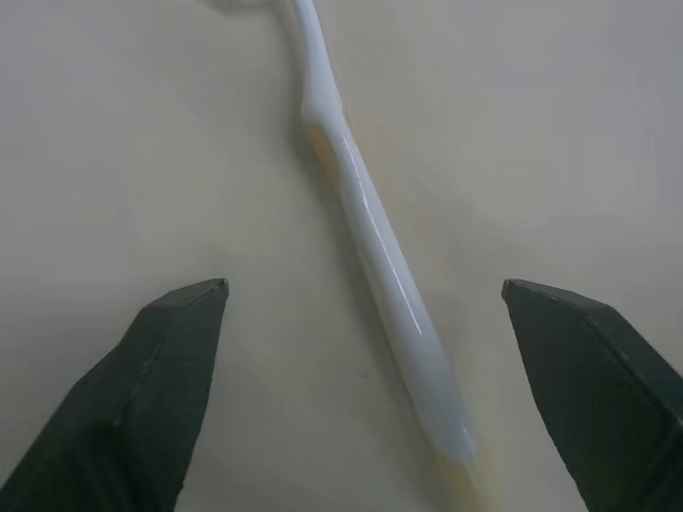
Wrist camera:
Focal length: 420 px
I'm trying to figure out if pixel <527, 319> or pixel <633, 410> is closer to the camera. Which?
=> Pixel <633, 410>
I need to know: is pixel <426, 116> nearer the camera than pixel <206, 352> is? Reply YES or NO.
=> NO
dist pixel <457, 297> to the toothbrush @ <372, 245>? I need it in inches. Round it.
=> 1 inch
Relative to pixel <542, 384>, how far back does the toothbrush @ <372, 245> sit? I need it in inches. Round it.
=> 1 inch
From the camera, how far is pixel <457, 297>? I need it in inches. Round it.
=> 4 inches
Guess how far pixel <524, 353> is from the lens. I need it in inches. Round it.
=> 4 inches
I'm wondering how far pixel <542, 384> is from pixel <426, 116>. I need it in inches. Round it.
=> 3 inches
